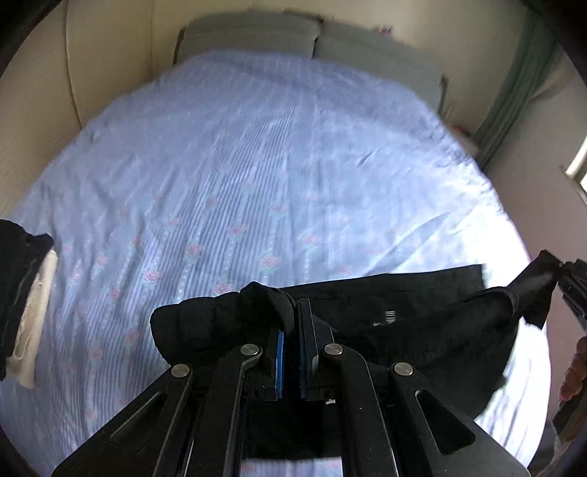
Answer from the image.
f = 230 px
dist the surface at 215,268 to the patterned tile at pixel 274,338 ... Not in the image.
